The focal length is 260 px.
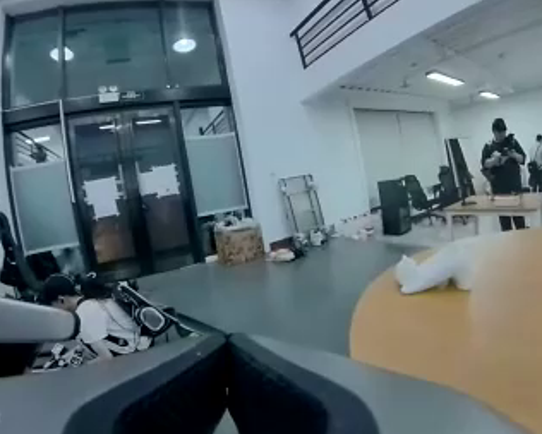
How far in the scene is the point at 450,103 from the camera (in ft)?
15.626

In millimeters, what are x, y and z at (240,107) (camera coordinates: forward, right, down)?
(3287, -376, -1462)

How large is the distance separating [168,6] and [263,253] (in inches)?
150.02

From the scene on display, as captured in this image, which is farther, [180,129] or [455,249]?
[180,129]

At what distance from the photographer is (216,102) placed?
3.394 metres

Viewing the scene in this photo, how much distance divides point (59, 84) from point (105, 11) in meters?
1.284

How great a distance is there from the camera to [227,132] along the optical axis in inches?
137.82

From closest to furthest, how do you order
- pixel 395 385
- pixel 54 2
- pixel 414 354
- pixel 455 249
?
1. pixel 395 385
2. pixel 414 354
3. pixel 455 249
4. pixel 54 2

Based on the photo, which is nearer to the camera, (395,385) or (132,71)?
(395,385)

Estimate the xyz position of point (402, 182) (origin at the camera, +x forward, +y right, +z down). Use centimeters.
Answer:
(407.0, 213.4, -54.2)

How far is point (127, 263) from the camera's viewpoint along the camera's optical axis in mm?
2988

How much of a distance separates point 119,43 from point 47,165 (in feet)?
6.219

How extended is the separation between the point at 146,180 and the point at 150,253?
3.063 feet

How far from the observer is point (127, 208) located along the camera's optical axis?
2950mm

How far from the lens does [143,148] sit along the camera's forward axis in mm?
2996

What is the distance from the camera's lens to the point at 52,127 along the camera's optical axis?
2443 millimetres

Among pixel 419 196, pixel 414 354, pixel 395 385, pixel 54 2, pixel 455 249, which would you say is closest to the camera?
pixel 395 385

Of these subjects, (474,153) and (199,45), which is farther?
(474,153)

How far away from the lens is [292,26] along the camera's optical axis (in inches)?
139.78

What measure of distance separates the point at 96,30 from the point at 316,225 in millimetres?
4161

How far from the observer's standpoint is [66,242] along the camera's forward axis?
2.627m

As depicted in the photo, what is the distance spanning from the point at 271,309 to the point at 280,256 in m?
1.167

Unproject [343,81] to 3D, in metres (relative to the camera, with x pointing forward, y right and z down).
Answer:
(3.280, 1.021, -1.815)
